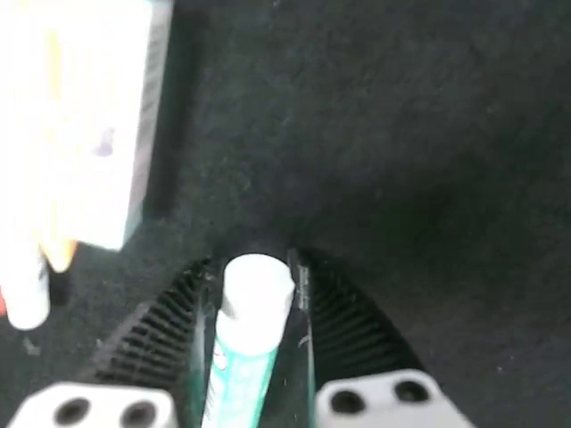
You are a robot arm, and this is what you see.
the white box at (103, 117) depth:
8.6 cm
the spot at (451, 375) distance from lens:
13.8 cm
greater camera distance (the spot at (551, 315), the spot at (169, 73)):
The spot at (551, 315)
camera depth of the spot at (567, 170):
10.0 cm
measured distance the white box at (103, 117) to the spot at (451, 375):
13.3 cm
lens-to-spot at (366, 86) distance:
9.3 cm
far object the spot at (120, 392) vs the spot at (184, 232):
The spot at (184, 232)
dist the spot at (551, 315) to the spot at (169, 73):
12.8 cm
